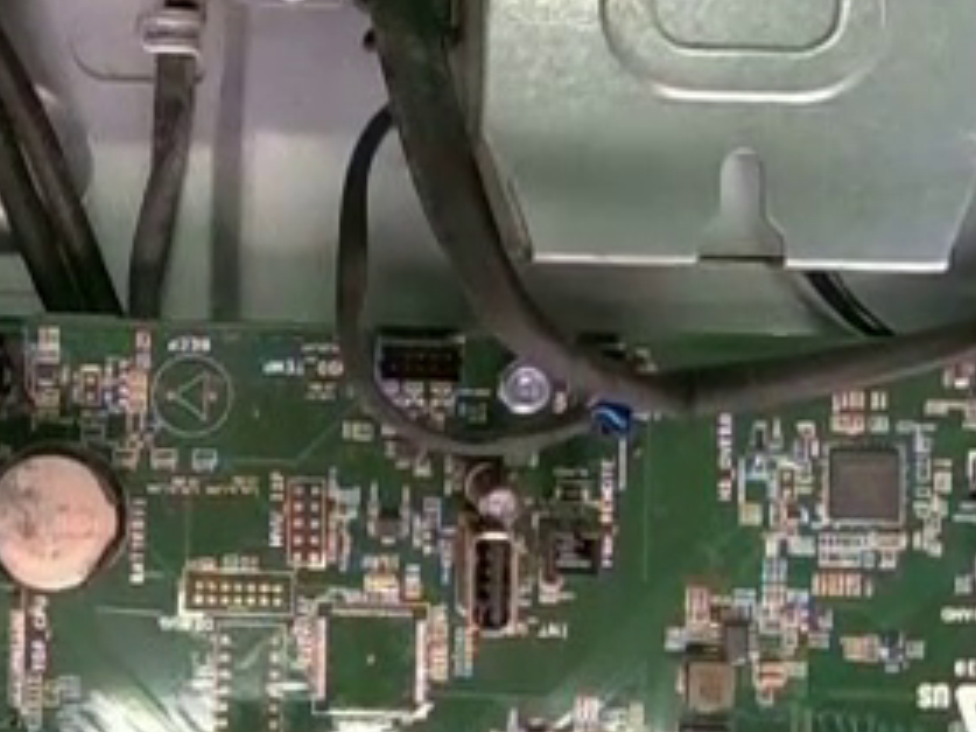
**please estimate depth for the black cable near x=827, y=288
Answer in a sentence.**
Seen from the camera, the black cable near x=827, y=288 lies at a depth of 0.214 m.

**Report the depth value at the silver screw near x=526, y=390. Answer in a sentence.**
The distance between the camera and the silver screw near x=526, y=390 comes out to 0.210 m.

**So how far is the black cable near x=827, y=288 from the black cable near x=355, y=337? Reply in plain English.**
Straight-line distance, the black cable near x=827, y=288 to the black cable near x=355, y=337: 0.074 m.

